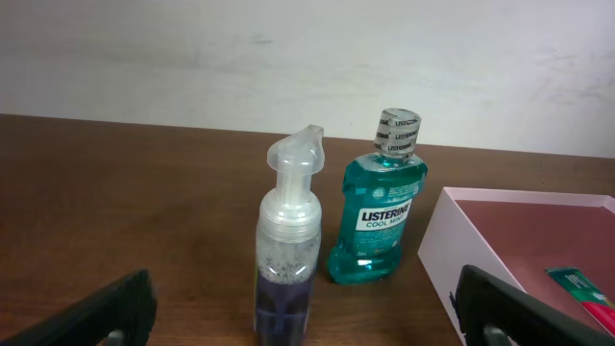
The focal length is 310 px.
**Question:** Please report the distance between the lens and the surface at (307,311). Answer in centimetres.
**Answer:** It's 23.5 centimetres away.

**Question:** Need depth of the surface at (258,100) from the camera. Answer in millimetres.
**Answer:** Maybe 589 millimetres.

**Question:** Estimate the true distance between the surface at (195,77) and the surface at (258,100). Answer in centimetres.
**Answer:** Just about 11.8 centimetres.

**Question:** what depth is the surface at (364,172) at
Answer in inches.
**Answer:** I'd say 9.8 inches.

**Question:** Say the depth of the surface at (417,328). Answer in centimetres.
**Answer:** About 27.9 centimetres from the camera.

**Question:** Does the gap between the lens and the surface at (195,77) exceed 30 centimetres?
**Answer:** yes

